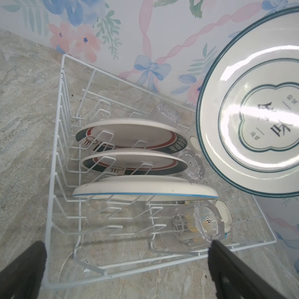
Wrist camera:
Q1. How far away from the viewer does the white teal-rimmed plate @ [275, 103] sit? Use a full sentence.
A1. Along the camera's viewing axis, the white teal-rimmed plate @ [275, 103] is 8.9 inches out.

Q2. Depth order question: does the spot at [17, 53] come after the spot at [96, 209] going away from the camera? Reply YES or NO.
A2. YES.

Q3. Estimate the distance between the camera and the spot at [44, 123]. Use a full sentence.
A3. From the lens, the spot at [44, 123] is about 12.8 inches away.

Q4. Estimate how far from the lens the spot at [57, 69] is. Use a full sentence.
A4. Seen from the camera, the spot at [57, 69] lies at a depth of 16.8 inches.

Q5. depth from camera for the spot at [243, 239]
Use a full sentence.
A5. From the lens, the spot at [243, 239] is about 20.7 inches away.

Q6. Farther one, the spot at [44, 202] or the spot at [153, 252]? Use a full sentence.
A6. Of the spot at [44, 202] and the spot at [153, 252], the one sitting further away is the spot at [153, 252].

